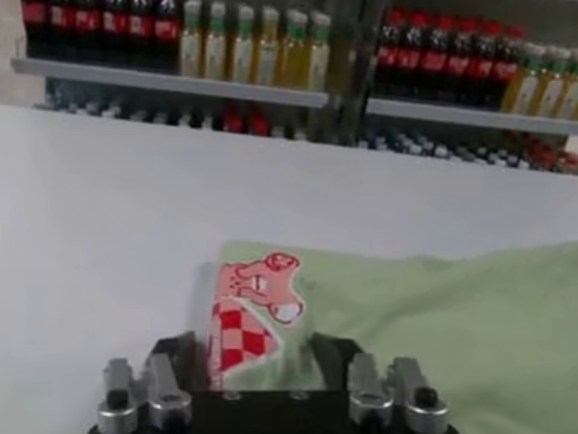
range to the surface at (308, 163) ... 0.52 m
lens-to-surface at (201, 108) distance ... 1.59 m
distance from camera to the surface at (65, 302) ... 0.23 m
real distance the surface at (308, 163) to the surface at (140, 39) ... 0.97 m
estimated depth of the surface at (319, 34) ... 1.34 m
the surface at (24, 118) depth ... 0.50 m
